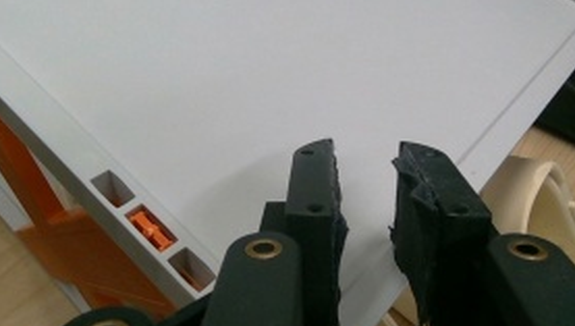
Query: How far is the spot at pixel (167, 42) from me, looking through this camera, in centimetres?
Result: ~14.6 centimetres
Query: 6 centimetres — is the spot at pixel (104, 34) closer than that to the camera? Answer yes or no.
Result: No
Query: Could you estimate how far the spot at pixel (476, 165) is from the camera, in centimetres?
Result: ~12.3 centimetres
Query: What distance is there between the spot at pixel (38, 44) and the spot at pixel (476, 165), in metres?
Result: ~0.127 metres
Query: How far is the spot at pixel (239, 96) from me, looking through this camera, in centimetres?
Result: ~13.4 centimetres
